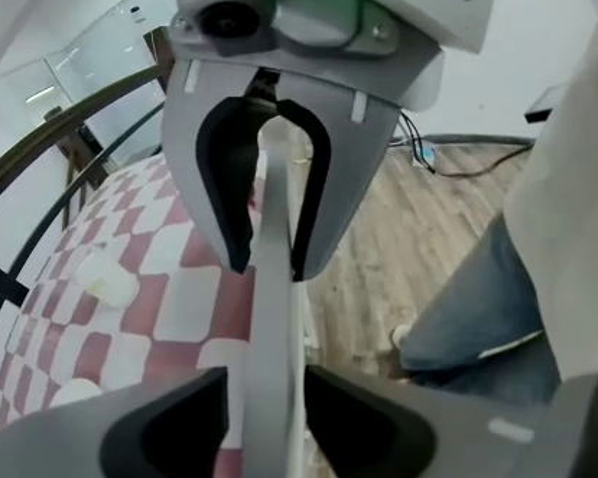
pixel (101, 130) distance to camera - 257.0cm
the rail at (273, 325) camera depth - 8.9cm
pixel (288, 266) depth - 10.7cm
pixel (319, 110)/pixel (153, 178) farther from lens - pixel (153, 178)
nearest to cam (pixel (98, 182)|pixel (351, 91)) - pixel (351, 91)
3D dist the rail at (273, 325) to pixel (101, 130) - 446.3cm
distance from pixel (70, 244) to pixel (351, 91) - 62.6cm
